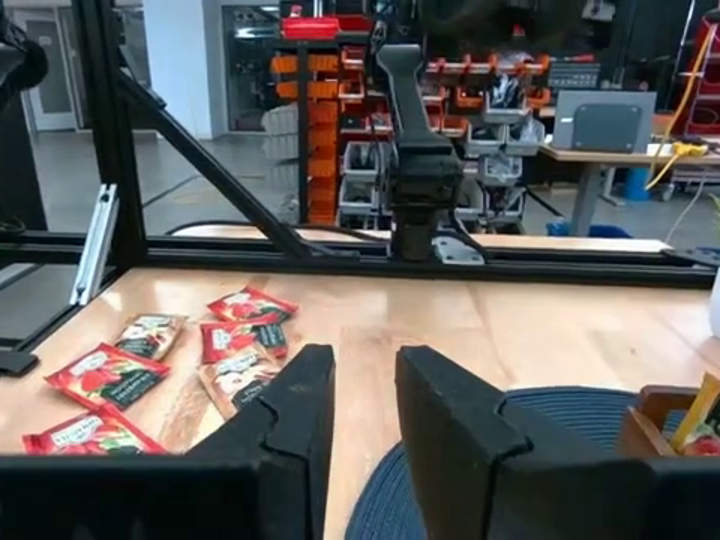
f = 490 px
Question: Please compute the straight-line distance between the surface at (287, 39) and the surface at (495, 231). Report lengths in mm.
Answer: 1306

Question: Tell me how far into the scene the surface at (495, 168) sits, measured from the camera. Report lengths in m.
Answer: 2.036

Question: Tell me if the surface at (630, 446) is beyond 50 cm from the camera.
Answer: no

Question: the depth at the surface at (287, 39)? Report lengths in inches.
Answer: 88.9

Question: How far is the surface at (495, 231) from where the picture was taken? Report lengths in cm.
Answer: 216.6

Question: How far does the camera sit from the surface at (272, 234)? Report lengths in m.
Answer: 0.591

